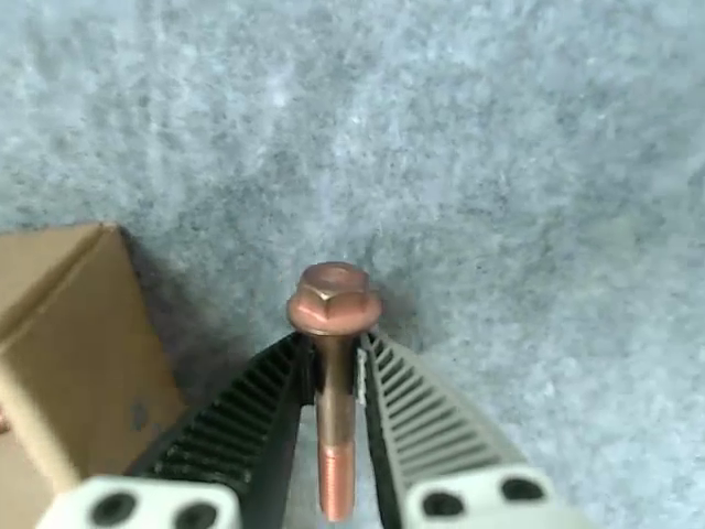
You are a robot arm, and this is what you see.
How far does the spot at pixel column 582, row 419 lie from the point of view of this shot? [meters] 0.158 m
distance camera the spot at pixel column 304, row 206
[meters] 0.118 m
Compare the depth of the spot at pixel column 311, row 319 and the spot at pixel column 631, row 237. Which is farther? the spot at pixel column 631, row 237
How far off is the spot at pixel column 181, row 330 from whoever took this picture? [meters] 0.132 m
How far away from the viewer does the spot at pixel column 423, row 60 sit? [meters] 0.104 m
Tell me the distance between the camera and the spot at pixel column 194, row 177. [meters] 0.113 m
